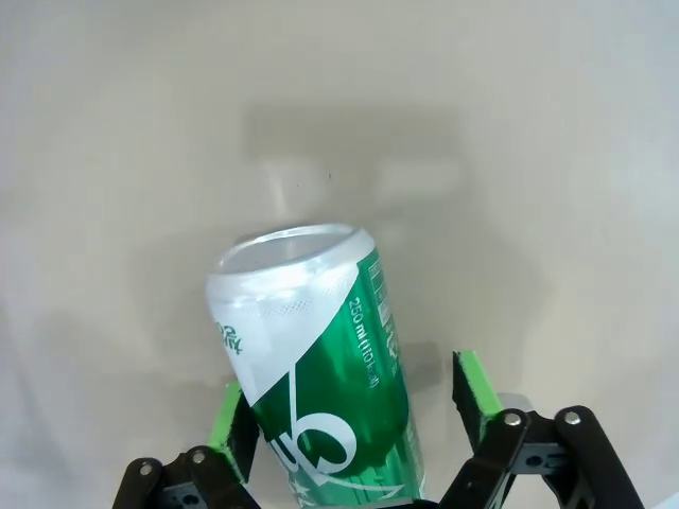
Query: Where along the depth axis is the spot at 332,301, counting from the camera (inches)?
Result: 3.9
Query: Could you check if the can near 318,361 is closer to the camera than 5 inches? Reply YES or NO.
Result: YES
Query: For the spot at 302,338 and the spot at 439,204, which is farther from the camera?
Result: spot at 439,204
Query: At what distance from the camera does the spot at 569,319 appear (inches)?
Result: 6.1
